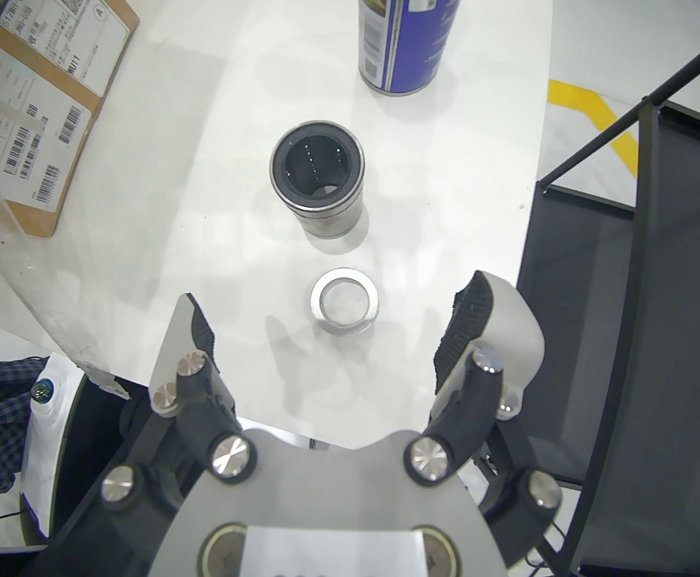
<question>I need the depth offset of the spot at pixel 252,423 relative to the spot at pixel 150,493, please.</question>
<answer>14.2 cm</answer>
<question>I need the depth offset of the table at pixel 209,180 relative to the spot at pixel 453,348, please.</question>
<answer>12.3 cm</answer>
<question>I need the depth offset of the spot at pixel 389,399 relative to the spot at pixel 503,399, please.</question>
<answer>11.5 cm</answer>
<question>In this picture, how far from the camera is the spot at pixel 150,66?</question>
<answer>22.7 cm</answer>
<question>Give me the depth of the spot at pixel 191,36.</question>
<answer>22.5 cm</answer>
